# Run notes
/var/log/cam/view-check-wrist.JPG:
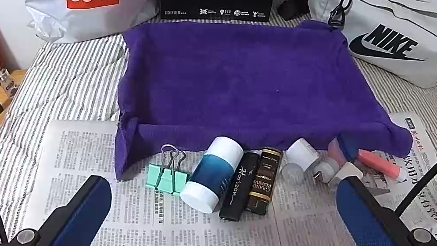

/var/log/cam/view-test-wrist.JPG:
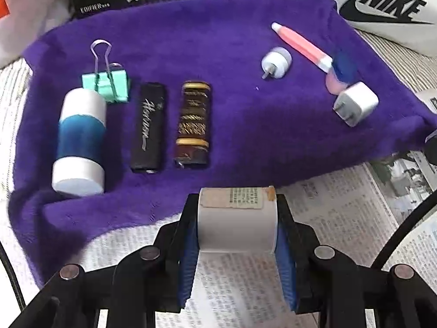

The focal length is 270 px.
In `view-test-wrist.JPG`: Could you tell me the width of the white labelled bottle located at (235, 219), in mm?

31mm

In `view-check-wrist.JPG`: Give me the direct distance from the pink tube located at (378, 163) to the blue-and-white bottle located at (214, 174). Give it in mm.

209mm

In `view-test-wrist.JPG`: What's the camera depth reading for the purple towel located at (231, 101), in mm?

228mm

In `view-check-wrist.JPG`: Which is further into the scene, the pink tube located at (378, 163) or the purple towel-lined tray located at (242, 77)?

The purple towel-lined tray

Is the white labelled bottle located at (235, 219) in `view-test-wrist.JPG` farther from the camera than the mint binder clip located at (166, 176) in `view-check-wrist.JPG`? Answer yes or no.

No

